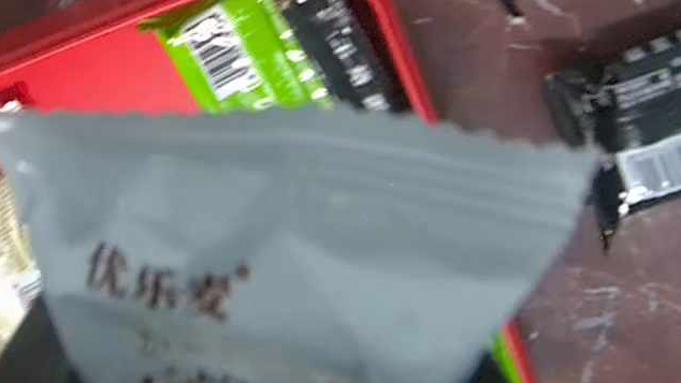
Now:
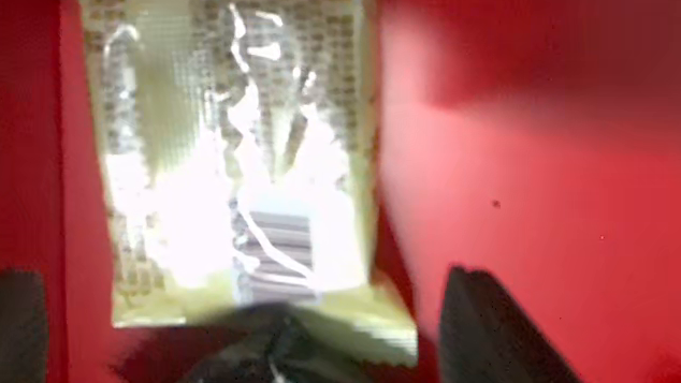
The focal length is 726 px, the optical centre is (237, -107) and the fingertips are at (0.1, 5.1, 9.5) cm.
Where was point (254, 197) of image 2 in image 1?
[19, 278]
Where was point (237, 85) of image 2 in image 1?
out of view
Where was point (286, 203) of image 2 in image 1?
[32, 273]
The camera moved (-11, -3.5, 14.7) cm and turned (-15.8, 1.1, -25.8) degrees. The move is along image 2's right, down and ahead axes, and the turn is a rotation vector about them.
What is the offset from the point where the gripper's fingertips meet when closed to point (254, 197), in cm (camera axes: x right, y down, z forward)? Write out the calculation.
Match in image 1: (19, 278)
Lens distortion: small
With the camera's turn undone = (19, 278) rotated by (15.8, -1.1, 25.8) degrees = (-72, -65)
Parallax in x = -72 - 254 = -326 px
Pixels from centre = -72 - 237 = -309 px
Depth = (focal length * move right - pixels from centre * move ahead) / parallax = (726 * (-11) - (-309) * 14.7) / (-326) = (-7986 - (-4542.3)) / (-326) = -3443.7 / (-326) = 10.6 cm
Right of the camera ≈ 0.2 cm
Down from the camera ≈ 4.2 cm
Offset = (right, down, depth) - fingertips = (0.2, 4.2, 10.6) - (0.1, 5.1, 9.5) = (0.1, -0.9, 1.1) cm
Would the fingertips close on that exact spot? maybe
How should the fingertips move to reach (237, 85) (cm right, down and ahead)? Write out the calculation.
Match in image 1: out of view, so can't triangulate
Estimated depth ≈ 10.8 cm
Right of the camera ≈ 0.0 cm
Down from the camera ≈ 2.7 cm
Offset = (right, down, depth) - fingertips = (0.0, 2.7, 10.8) - (0.1, 5.1, 9.5) = (-0.1, -2.4, 1.3) cm
Would the fingertips close on that exact spot? no
